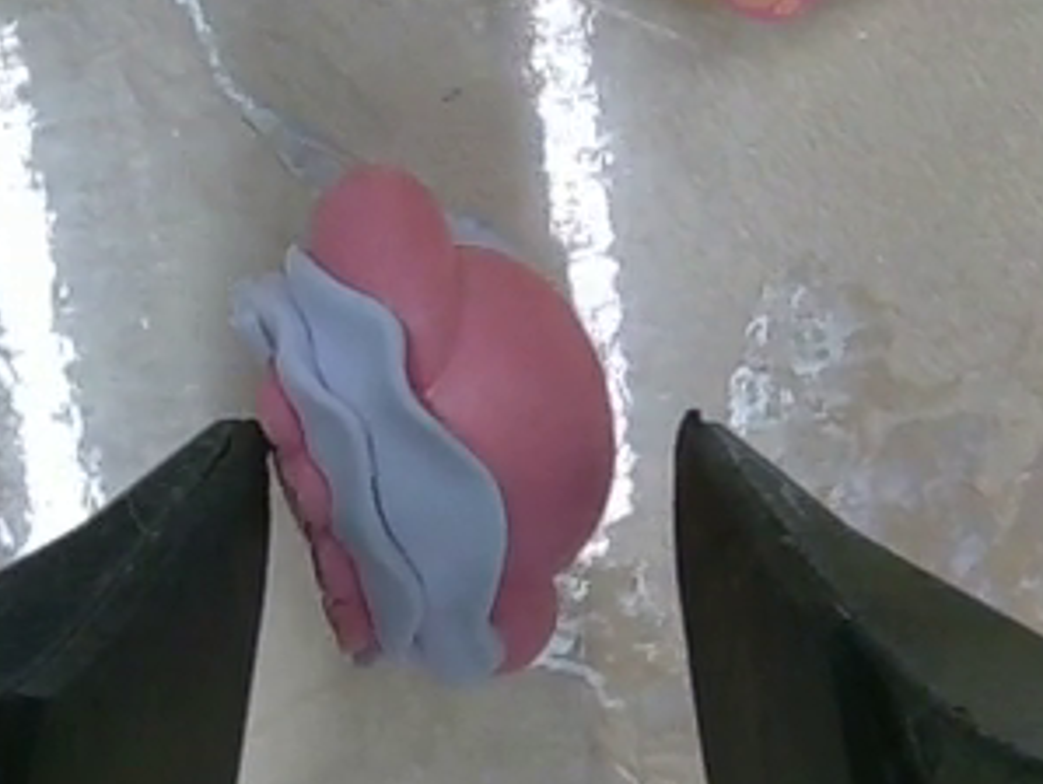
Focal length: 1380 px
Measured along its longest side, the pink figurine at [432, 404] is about 0.055 metres.
